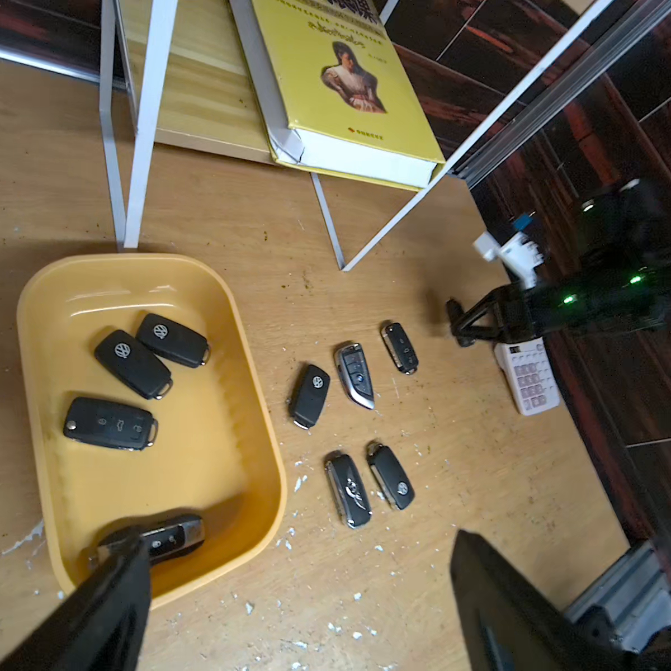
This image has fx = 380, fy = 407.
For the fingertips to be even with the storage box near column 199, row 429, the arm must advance 22.1 cm.
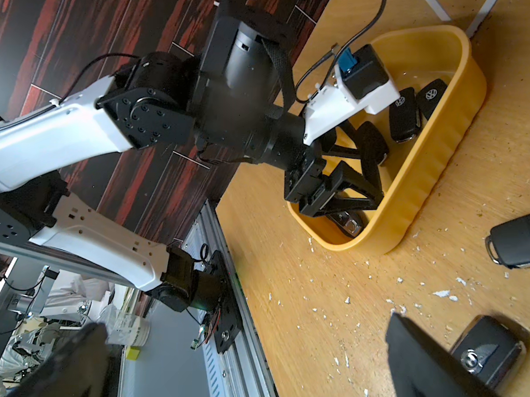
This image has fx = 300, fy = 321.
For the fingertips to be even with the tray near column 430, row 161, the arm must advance 19.8 cm.
